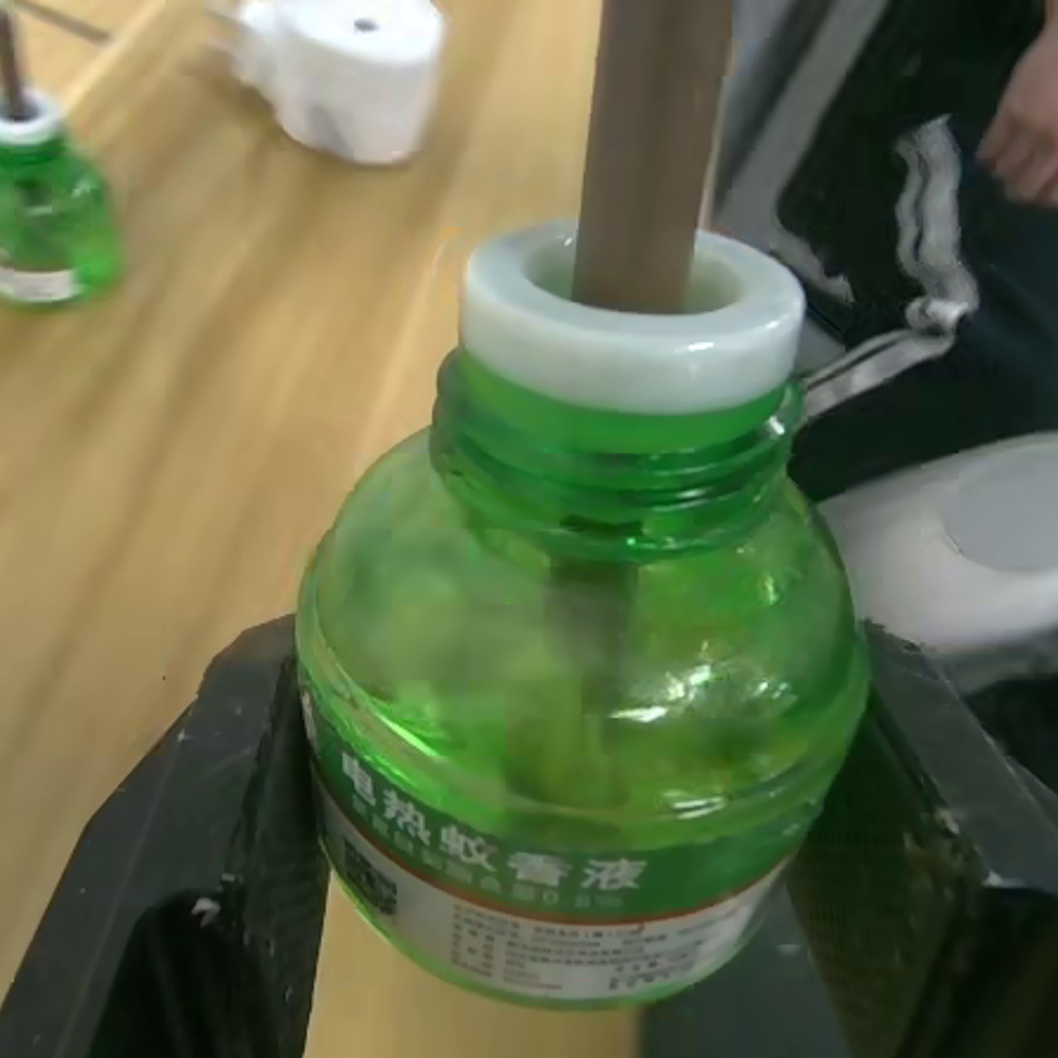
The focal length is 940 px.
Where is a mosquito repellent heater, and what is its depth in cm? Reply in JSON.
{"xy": [355, 48], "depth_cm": 32.1}
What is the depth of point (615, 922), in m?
0.066
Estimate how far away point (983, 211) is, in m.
0.785
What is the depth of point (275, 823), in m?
0.068
